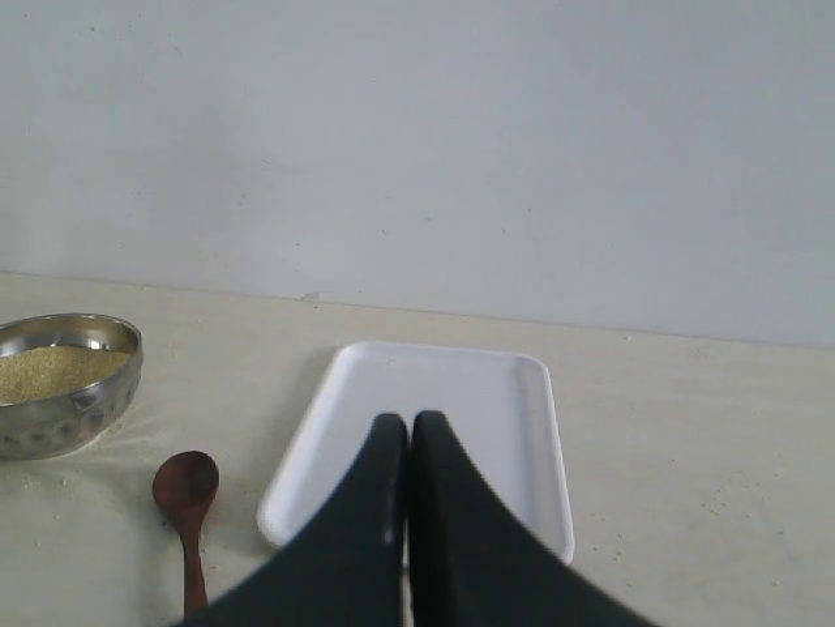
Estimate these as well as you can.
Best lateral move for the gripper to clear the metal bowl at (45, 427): right.
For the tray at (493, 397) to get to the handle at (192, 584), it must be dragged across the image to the left.
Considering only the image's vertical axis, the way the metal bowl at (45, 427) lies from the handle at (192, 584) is up.
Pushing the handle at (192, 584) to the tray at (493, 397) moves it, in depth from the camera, farther
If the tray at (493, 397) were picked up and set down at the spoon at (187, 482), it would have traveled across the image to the left.
